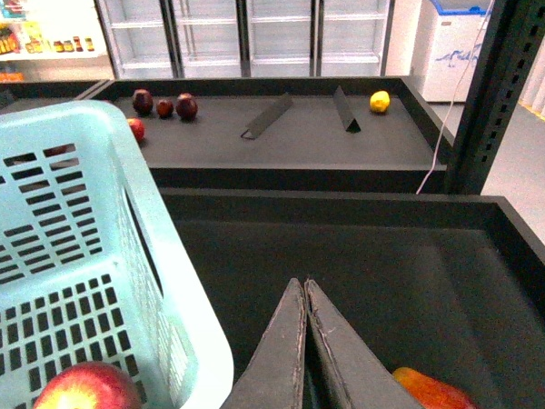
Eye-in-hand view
**Question:** Less than 21 inches from the camera: is that where the point at column 94, row 243 is?
**Answer:** Yes

**Question:** Which is at a greater distance from the camera, the point at column 152, row 115 or the point at column 275, row 363? Answer in a sentence.
**Answer:** Comparing how far the point at column 152, row 115 and the point at column 275, row 363 are from the camera, the farther is the point at column 152, row 115.

**Question:** How far away does the point at column 99, row 318 sit from the point where this was shot? [inches] Answer in a sentence.
**Answer:** Looking through the camera, the point at column 99, row 318 is about 15.0 inches away.

**Question:** For this photo, is the point at column 112, row 394 or the point at column 498, row 266 closer to the camera? Answer in a sentence.
**Answer:** Between the point at column 112, row 394 and the point at column 498, row 266, the one more in the foreground is the point at column 112, row 394.

**Question:** What's the distance to the point at column 36, row 408 from the camera position? [inches] Answer in a sentence.
**Answer:** The z-distance from the camera to the point at column 36, row 408 is 10.4 inches.

**Question:** Find the real distance, not the image one, between the point at column 498, row 266 and the point at column 152, row 115. [inches] Answer in a sentence.
**Answer:** Taking depth into account, the point at column 498, row 266 and the point at column 152, row 115 are 46.1 inches apart.

**Question:** Could you work out the distance between the point at column 36, row 408 and the point at column 99, row 318? [inches] Answer in a sentence.
**Answer:** The distance separating the point at column 36, row 408 and the point at column 99, row 318 is roughly 4.8 inches.

